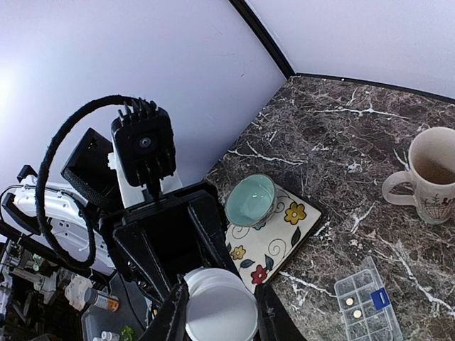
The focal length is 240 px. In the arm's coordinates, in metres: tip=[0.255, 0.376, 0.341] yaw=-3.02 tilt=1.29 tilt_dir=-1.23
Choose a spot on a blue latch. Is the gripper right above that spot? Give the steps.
Blue latch: at (379, 296)
Going straight down, the gripper lands at: (221, 294)
Offset right in the picture ≈ 0.055 m
Offset up in the picture ≈ 0.020 m
Picture right, in the arm's axes = (cos(yaw), sin(yaw)) = (cos(-3.02), sin(-3.02)) = (-0.993, -0.121)
Picture up, in the arm's axes = (-sin(yaw), cos(yaw)) = (0.121, -0.993)
Move = offset right × picture right + offset up × picture up = 0.055 × (-0.993, -0.121) + 0.020 × (0.121, -0.993) = (-0.052, -0.027) m
Goal = tip + move = (0.255, 0.376) + (-0.052, -0.027) = (0.203, 0.349) m
Length of the move = √((-0.052)² + (-0.027)²) = 0.059 m
Lined up (within 0.02 m)? 0.059 ≥ 0.02, so no
